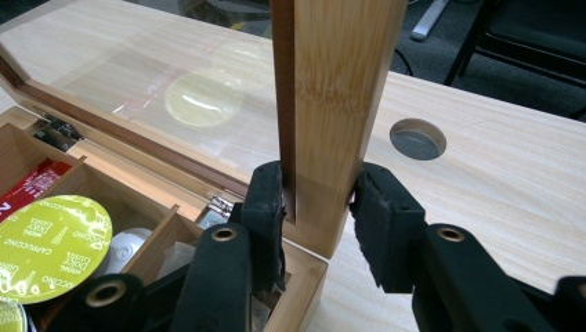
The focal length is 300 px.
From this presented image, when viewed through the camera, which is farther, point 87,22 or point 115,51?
point 87,22

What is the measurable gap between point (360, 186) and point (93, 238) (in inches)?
5.32

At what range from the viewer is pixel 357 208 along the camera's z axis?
9.4 centimetres

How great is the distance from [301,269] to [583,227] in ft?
0.74

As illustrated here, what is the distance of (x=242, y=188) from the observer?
0.13 metres

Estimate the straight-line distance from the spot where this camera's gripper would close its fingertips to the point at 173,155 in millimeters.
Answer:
83

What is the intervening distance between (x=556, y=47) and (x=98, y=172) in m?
0.96

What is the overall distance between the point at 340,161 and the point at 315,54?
0.03 m

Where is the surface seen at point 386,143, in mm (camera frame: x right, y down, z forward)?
(84, -20, 270)

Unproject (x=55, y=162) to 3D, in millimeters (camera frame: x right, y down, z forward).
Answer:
(-162, -2, 204)

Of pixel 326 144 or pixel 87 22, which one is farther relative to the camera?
pixel 87 22

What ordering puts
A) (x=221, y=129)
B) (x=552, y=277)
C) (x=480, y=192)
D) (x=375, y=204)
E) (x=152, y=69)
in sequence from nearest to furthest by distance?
1. (x=375, y=204)
2. (x=552, y=277)
3. (x=480, y=192)
4. (x=221, y=129)
5. (x=152, y=69)

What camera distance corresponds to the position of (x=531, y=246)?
21.1cm

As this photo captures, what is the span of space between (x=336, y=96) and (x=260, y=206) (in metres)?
0.03

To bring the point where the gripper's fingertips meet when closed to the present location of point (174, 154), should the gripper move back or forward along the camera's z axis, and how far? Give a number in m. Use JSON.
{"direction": "forward", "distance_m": 0.042}

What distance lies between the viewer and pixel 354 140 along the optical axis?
0.07m

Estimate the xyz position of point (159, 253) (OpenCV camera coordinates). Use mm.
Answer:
(-65, 43, 147)

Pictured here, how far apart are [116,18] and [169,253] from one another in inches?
15.66

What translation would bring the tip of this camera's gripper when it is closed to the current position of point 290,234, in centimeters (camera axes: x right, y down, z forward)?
(-0.9, 2.3, 1.6)

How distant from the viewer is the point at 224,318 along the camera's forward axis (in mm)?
47

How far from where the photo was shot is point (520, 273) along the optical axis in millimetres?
200

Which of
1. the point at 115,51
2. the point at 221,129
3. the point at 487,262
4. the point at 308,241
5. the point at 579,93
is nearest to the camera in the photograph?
the point at 487,262

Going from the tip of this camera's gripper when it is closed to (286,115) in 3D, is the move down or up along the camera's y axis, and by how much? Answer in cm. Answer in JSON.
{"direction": "up", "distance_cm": 1.9}

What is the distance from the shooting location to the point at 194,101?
30.6 centimetres

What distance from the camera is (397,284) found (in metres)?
0.08

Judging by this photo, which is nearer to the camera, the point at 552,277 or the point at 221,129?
the point at 552,277

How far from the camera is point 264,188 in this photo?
82 millimetres
